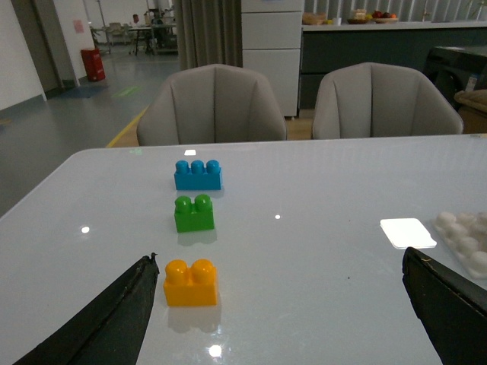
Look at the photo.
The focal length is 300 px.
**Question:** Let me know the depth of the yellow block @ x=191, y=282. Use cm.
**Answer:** Around 36.9 cm.

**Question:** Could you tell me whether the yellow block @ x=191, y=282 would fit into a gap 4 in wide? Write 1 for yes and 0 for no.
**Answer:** 1

